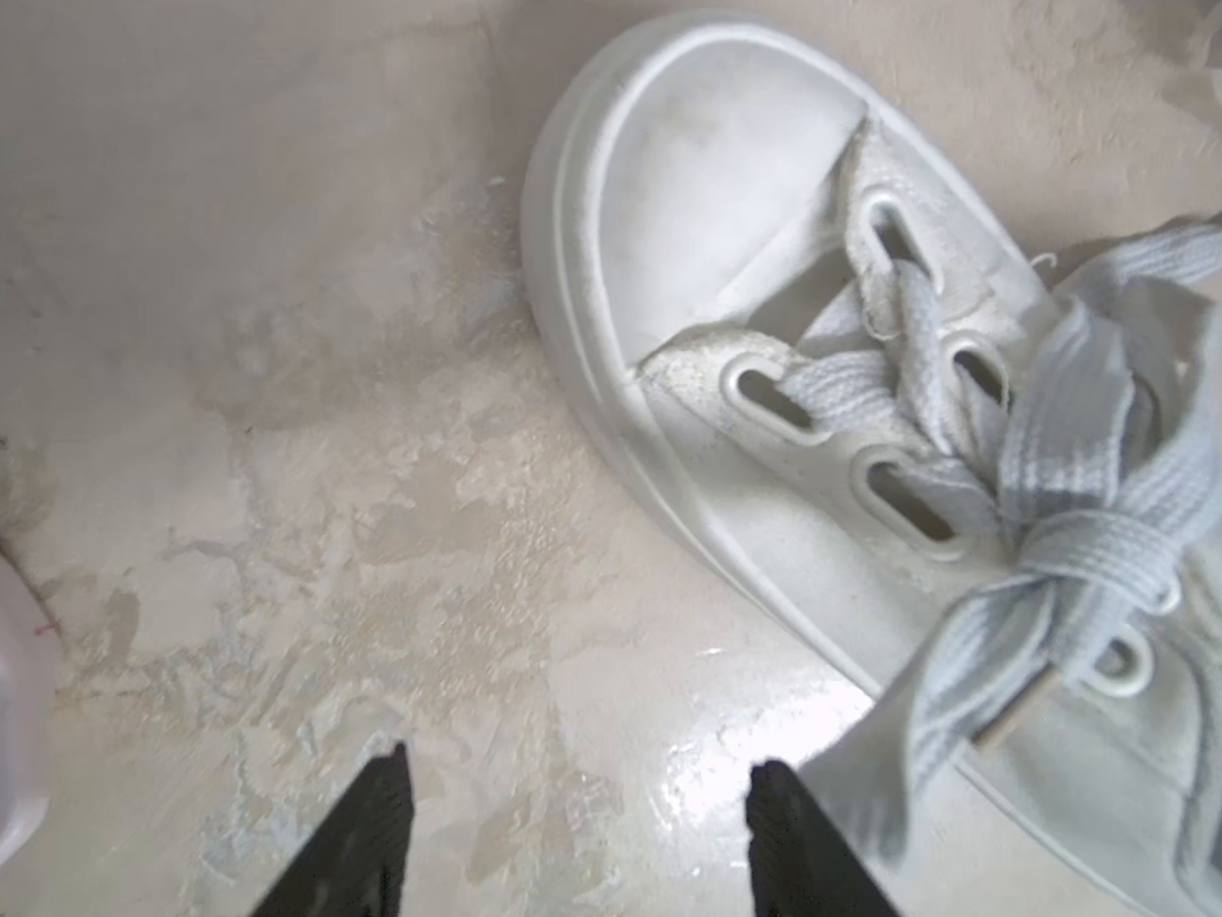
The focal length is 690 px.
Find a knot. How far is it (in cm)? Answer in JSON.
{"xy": [1087, 543], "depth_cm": 11.2}
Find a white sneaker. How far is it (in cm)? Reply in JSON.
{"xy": [963, 500], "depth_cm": 12.6}
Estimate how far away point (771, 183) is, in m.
0.136
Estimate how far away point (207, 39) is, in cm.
18.1
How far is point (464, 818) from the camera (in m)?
0.198
